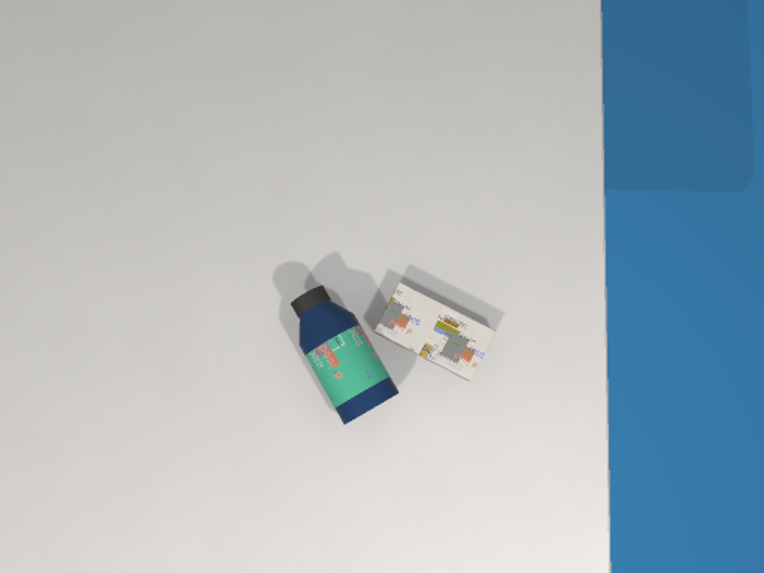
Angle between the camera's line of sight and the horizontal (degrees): 82
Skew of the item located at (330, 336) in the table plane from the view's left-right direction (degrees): 60
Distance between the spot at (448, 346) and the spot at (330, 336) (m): 0.098
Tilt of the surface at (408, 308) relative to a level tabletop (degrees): 0
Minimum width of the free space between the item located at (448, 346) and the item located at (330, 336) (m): 0.008
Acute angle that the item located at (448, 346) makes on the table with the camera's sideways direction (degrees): 27
